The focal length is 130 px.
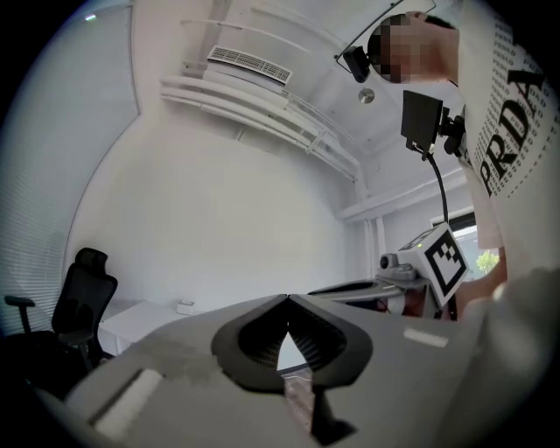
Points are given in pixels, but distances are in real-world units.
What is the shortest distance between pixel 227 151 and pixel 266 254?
132.0cm

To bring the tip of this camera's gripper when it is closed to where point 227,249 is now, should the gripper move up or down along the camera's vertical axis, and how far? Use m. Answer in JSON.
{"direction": "down", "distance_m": 0.182}

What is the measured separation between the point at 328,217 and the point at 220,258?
1544 mm

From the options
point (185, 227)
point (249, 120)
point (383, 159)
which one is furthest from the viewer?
point (383, 159)

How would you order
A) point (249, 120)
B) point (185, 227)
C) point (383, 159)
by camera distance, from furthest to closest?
point (383, 159) > point (249, 120) > point (185, 227)

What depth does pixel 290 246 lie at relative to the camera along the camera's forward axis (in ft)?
4.96

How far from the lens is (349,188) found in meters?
2.23

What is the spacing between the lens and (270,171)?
1644 millimetres

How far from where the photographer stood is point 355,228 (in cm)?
212.0

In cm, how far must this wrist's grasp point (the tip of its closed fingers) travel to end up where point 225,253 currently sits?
122.5

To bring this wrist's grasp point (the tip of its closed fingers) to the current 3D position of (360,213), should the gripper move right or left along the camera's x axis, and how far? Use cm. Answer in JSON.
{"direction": "right", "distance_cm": 110.3}

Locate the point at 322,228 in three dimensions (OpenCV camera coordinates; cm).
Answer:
(56.9, 4.9, 179.5)

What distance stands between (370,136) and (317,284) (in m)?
2.51

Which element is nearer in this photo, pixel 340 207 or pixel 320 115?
pixel 320 115

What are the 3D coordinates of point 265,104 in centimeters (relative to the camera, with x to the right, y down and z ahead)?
(-18.3, -137.7, 118.6)

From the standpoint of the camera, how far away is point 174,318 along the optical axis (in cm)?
82.5

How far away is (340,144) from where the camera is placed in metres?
1.95

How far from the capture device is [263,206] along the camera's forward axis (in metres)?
1.48

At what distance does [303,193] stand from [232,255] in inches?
47.65

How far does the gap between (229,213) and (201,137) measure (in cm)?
108.8

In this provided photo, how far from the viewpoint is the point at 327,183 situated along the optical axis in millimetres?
2097

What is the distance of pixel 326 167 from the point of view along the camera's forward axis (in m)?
2.21

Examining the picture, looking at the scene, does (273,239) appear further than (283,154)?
No

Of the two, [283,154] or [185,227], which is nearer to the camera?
[185,227]

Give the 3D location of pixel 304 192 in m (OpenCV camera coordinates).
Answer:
(0.328, -0.457, 1.810)

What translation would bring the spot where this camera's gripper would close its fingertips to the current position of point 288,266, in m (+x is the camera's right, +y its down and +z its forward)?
(0.067, 0.408, 1.329)

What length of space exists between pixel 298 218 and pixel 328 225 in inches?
20.56
